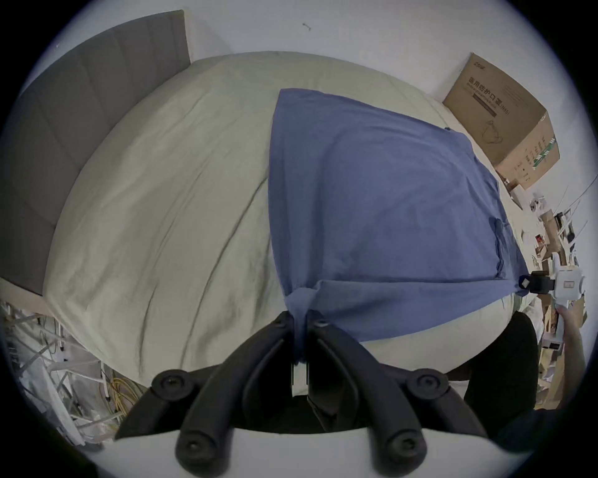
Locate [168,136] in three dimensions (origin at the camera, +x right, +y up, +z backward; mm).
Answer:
(-230, 182, -220)

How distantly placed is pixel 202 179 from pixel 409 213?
10.96 inches

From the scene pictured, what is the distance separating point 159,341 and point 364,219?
0.883ft

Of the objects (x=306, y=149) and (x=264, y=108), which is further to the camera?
(x=264, y=108)

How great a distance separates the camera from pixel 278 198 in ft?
0.645

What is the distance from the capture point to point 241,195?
0.622 feet

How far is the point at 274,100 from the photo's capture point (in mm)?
278

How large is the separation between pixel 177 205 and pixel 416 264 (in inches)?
12.12

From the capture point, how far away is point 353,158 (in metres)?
0.233

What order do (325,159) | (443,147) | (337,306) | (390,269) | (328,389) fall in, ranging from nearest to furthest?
(328,389) → (337,306) → (390,269) → (325,159) → (443,147)

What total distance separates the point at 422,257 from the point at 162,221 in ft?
1.087

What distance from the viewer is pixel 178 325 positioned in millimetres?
135

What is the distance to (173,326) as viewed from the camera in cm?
13.4

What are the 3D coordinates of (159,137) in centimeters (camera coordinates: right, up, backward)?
(-25.1, 18.6, -21.8)

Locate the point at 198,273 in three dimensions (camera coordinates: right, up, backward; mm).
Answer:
(-100, -33, -155)

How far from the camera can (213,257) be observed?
16.3cm

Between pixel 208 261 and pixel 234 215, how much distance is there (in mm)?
56

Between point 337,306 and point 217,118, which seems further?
point 217,118

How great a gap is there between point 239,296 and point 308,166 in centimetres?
17.2

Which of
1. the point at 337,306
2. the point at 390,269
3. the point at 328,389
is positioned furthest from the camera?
the point at 390,269

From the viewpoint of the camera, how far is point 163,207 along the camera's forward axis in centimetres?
17.4

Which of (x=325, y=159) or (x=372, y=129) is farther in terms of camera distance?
(x=372, y=129)

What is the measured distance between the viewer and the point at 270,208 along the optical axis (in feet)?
0.626
